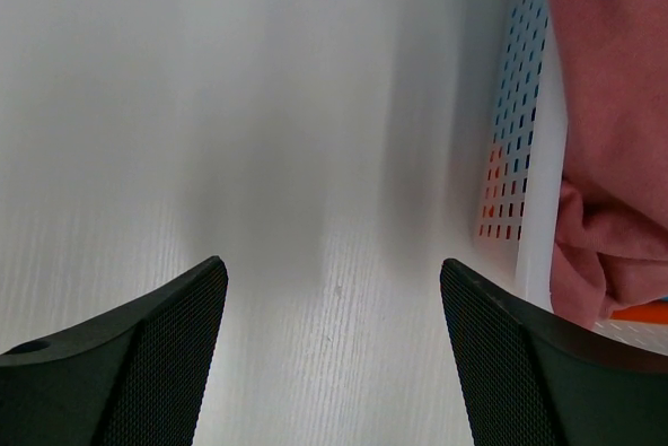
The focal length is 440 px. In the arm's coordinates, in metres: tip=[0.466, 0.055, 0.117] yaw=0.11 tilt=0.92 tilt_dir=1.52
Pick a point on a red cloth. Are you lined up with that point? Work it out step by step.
Red cloth: at (624, 0)
Where the gripper would land, going straight down: (297, 252)
Gap right in the picture ~ 0.083 m
Gap up in the picture ~ 0.084 m
Picture right, in the arm's axes = (cos(yaw), sin(yaw)) = (cos(0.11), sin(0.11)) = (0.994, 0.110)
Picture up, in the arm's axes = (-sin(yaw), cos(yaw)) = (-0.110, 0.994)
Move = gap right * picture right + gap up * picture up = 0.083 * (0.994, 0.110) + 0.084 * (-0.110, 0.994) = (0.073, 0.093) m
Goal = tip + move = (0.466, 0.055) + (0.073, 0.093) = (0.539, 0.148) m
Length of the move = sqrt(0.073**2 + 0.093**2) = 0.118 m
Lined up (within 0.02 m)? 0.118 >= 0.02, so no
